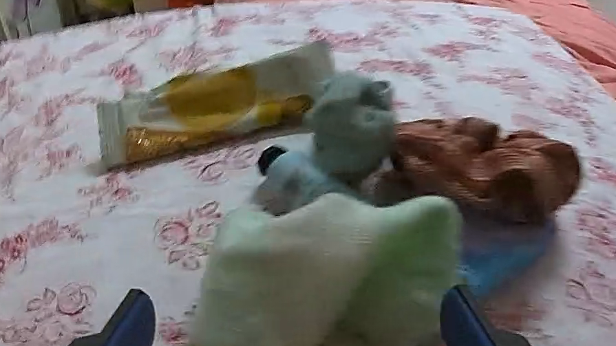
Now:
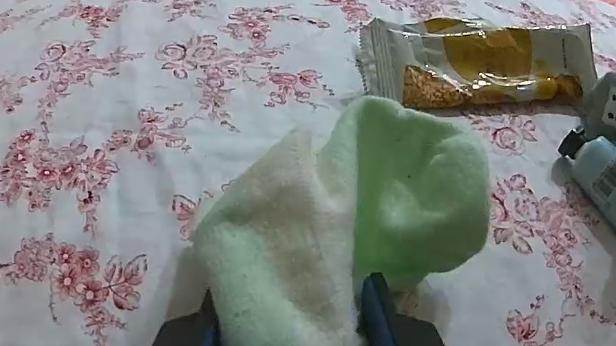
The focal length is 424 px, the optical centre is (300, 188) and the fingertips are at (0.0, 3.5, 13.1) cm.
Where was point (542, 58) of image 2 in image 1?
[267, 87]
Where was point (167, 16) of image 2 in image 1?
[1, 114]
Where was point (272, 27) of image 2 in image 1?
[63, 112]
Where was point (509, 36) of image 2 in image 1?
[229, 76]
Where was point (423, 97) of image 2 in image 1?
[142, 151]
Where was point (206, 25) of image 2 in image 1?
[21, 119]
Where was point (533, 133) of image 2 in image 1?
[247, 160]
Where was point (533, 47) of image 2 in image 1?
[255, 80]
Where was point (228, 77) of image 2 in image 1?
[22, 160]
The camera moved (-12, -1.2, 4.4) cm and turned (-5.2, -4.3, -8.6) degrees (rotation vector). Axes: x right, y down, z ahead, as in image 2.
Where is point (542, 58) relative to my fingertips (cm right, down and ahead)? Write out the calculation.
In image 1: (267, 87)
Lens distortion: too large to triangulate
Estimated depth ≈ 19.1 cm
Right of the camera ≈ 12.9 cm
Down from the camera ≈ -6.9 cm
Offset = (right, down, depth) − fingertips = (12.9, -6.9, 19.1) − (0.0, 3.5, 13.1) = (12.9, -10.4, 6.0) cm
Between the fingers? no
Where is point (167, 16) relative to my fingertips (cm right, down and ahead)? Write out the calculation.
In image 1: (1, 114)
Lens distortion: too large to triangulate
Estimated depth ≈ 22.9 cm
Right of the camera ≈ -7.9 cm
Down from the camera ≈ -10.2 cm
Offset = (right, down, depth) − fingertips = (-7.9, -10.2, 22.9) − (0.0, 3.5, 13.1) = (-7.9, -13.7, 9.8) cm
Between the fingers? no
